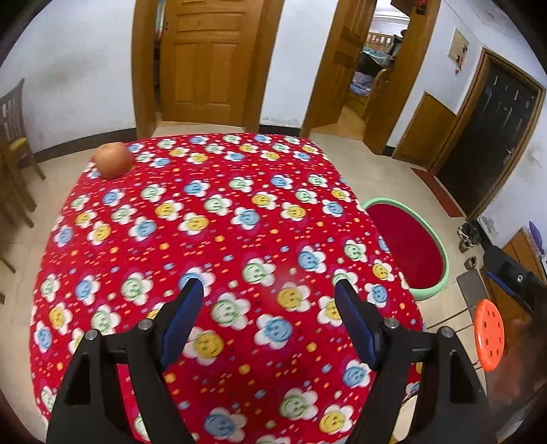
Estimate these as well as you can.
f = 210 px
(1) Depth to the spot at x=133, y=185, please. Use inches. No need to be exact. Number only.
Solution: 12
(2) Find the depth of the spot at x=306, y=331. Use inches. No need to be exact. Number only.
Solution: 8
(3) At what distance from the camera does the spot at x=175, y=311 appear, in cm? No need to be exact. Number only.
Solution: 8
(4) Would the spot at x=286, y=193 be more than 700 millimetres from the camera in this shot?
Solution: no
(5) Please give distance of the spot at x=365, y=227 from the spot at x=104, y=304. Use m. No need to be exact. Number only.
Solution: 0.39
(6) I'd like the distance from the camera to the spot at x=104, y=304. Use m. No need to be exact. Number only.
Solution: 0.17
